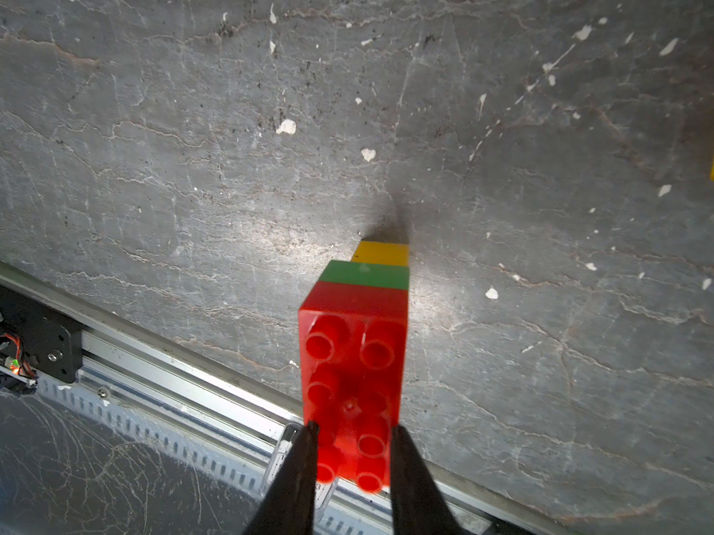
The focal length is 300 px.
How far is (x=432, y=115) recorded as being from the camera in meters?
0.163

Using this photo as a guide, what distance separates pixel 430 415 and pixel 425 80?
0.217 m

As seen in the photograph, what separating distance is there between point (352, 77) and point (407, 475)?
17.2 cm

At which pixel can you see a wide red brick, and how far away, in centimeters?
(353, 351), 8.6 centimeters

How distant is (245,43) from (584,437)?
32.8 cm

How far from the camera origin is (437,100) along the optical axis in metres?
0.160

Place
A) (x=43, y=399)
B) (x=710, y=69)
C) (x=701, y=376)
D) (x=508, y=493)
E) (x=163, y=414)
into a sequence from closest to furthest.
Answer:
(x=710, y=69), (x=701, y=376), (x=508, y=493), (x=163, y=414), (x=43, y=399)

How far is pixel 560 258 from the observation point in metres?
0.176

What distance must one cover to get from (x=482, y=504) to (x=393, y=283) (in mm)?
259

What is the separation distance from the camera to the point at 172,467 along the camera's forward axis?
1.053ft

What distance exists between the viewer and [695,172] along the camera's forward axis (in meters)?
0.150

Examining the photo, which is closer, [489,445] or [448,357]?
[448,357]

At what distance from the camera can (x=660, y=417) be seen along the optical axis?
199 millimetres

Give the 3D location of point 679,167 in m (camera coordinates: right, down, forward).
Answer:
(0.163, -0.047, 0.150)

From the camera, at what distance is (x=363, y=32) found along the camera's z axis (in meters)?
0.156

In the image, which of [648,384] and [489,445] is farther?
[489,445]

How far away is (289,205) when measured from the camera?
197 mm

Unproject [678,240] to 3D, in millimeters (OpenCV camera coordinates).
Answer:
(175, -14, 161)
